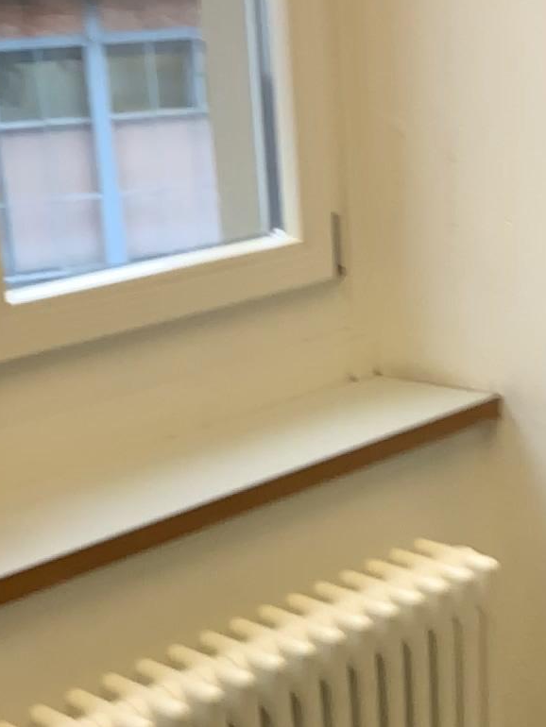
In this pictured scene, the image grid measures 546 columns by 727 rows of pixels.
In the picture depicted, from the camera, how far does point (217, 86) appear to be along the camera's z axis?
7.27 ft

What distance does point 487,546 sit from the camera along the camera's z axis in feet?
6.72

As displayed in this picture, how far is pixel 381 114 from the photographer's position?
206 centimetres

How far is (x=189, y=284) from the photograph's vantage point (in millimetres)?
1964

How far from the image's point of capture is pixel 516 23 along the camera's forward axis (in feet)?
6.16

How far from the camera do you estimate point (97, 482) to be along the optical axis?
6.00ft

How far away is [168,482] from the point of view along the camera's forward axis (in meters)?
1.74
